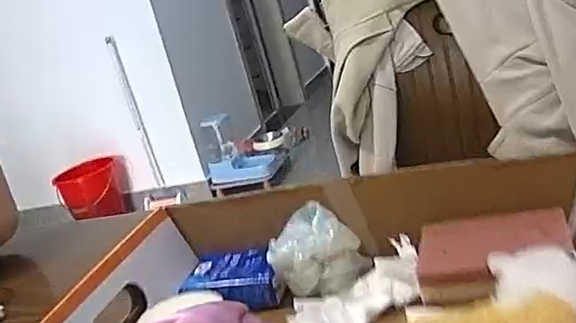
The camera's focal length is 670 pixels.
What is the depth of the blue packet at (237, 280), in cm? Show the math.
Real span ≈ 7.1 cm
Endpoints: (179, 288), (275, 276)
Apparent span = √((275 - 179)² + (288 - 276)²) = 97 px
Depth = focal length × real span / apparent span = 670 × 7.1 / 97 = 49.0 cm
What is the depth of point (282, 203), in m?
0.494
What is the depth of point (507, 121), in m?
1.007
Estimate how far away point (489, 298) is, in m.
0.380
